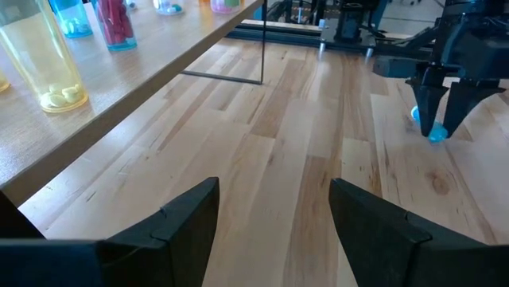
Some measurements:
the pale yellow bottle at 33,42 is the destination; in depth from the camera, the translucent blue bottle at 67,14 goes closer
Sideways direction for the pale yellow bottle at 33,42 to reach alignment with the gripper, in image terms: right.
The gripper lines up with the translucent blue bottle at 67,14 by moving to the left.
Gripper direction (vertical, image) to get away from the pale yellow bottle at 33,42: down.
